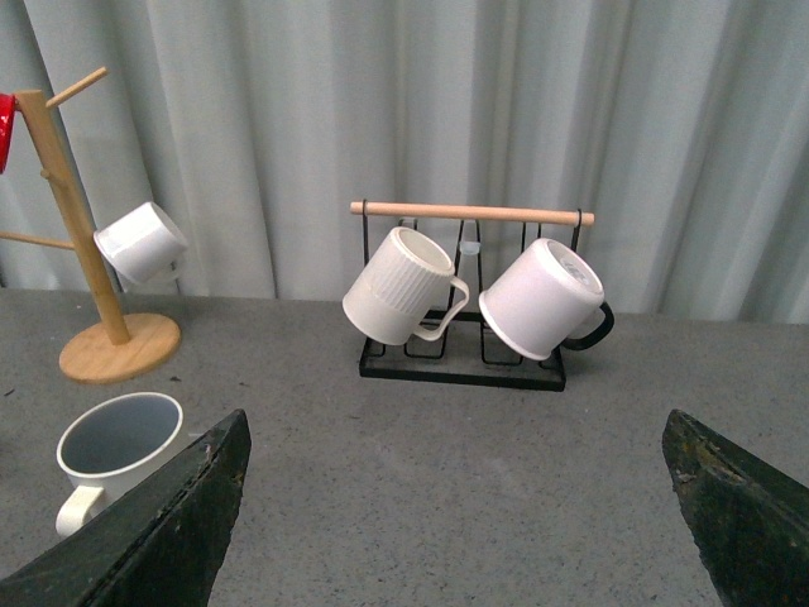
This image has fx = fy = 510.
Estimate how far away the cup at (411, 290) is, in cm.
51.9
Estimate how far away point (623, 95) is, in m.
0.59
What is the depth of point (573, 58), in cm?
53.6
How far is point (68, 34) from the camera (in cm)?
53.5
